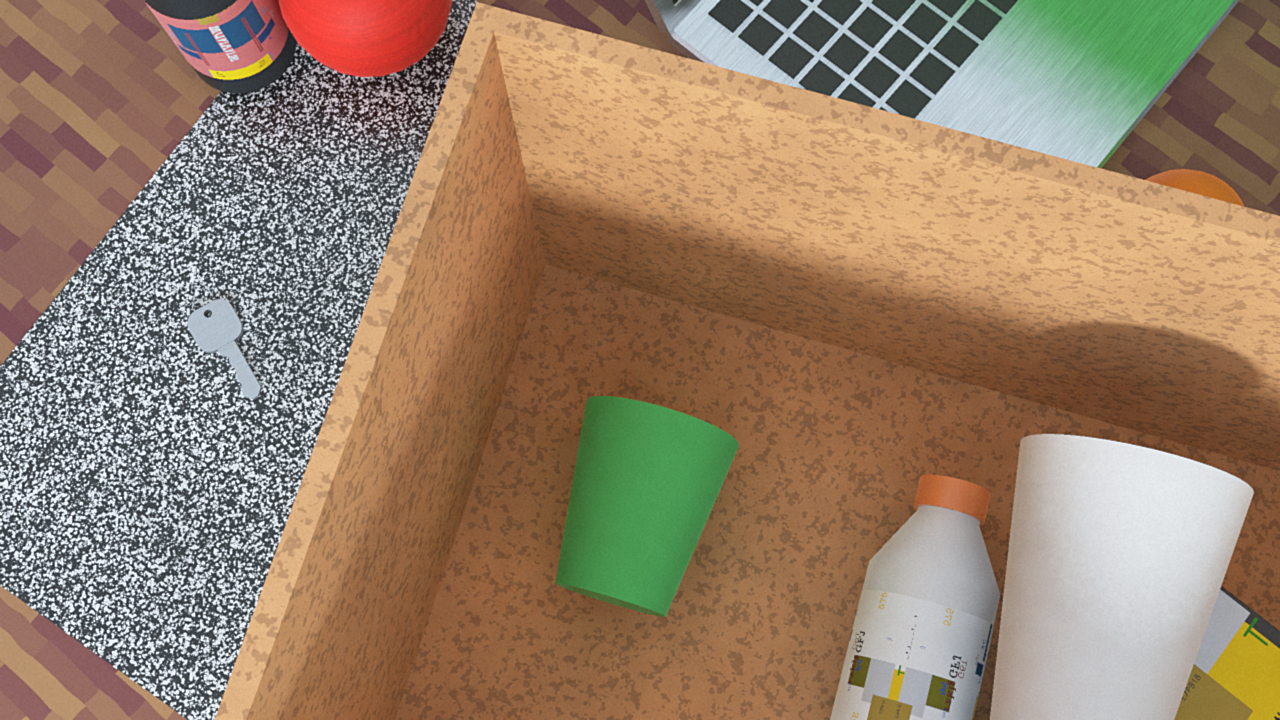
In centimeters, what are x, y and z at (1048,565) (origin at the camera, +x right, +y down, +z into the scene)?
(14.0, 7.0, 42.9)

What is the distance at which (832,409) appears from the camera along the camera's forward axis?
0.572 meters

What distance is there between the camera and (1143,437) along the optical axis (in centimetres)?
56.9

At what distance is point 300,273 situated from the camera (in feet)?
1.942

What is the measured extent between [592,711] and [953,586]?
16.3cm

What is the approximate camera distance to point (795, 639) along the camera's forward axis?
1.793 feet

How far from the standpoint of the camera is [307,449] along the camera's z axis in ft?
1.872

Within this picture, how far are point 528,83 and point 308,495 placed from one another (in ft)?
0.500

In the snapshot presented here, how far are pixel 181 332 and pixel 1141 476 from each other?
1.376 ft

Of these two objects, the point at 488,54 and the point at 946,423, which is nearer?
the point at 488,54

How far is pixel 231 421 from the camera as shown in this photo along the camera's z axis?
1.883ft

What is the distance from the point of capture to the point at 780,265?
1.640ft

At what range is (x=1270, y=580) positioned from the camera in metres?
0.553

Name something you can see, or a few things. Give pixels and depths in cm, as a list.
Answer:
- cup [639, 501]: 49.8 cm

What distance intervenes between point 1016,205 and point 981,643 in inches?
7.78

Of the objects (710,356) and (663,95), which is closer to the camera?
(663,95)

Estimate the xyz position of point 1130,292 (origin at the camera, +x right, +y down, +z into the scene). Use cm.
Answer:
(16.7, -2.3, 42.7)

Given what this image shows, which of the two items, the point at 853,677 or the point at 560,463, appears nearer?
the point at 853,677
